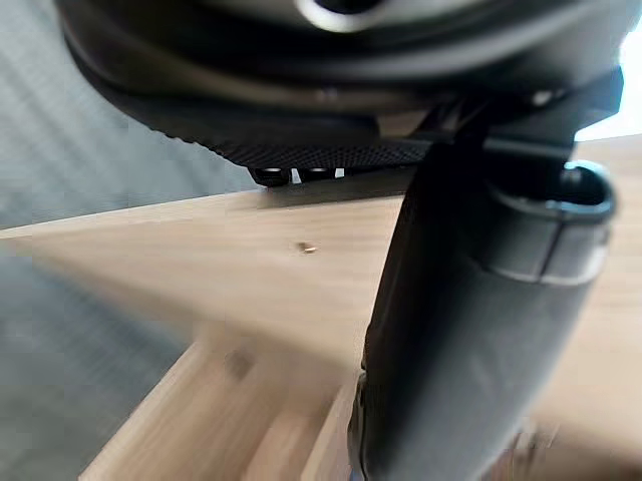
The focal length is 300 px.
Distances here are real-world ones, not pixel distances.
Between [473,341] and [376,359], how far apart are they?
0.024 metres

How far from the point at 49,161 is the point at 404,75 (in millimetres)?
731

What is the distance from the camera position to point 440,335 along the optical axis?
54 mm

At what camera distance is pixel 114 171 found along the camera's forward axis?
0.620m

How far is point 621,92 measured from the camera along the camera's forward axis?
0.042 metres

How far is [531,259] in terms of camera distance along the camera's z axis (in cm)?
4.5

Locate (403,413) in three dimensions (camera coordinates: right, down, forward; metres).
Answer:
(0.015, 0.033, 0.063)

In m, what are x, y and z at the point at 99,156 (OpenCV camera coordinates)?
(-0.468, -0.196, 0.597)

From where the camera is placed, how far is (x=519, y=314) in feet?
0.161

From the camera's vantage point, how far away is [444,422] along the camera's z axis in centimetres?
6.0

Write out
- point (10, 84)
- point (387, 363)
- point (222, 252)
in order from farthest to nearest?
1. point (10, 84)
2. point (222, 252)
3. point (387, 363)

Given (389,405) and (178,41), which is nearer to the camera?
(178,41)

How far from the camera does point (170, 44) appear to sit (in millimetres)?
42

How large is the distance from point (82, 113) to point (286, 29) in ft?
2.461

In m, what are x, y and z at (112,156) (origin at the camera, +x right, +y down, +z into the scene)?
(-0.454, -0.202, 0.615)

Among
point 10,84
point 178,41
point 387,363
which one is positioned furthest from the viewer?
point 10,84

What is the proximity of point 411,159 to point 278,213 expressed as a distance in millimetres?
68

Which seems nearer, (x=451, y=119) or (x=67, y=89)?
(x=451, y=119)

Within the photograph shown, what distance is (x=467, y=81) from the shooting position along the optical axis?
0.043 m

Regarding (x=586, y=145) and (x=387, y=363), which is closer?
(x=387, y=363)

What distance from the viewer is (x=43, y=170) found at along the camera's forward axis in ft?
1.728

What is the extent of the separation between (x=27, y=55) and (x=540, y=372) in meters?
0.802

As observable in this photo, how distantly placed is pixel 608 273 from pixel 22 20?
33.35 inches
